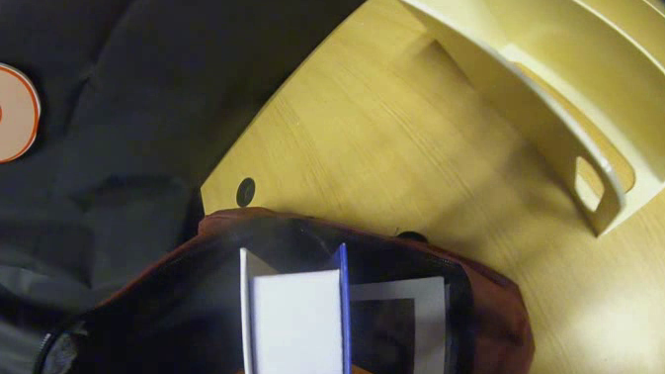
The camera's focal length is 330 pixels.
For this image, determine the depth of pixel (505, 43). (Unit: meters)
0.275 m
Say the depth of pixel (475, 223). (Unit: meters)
0.287 m
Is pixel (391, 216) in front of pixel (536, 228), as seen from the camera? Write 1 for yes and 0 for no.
0
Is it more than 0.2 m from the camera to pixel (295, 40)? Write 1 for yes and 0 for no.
1
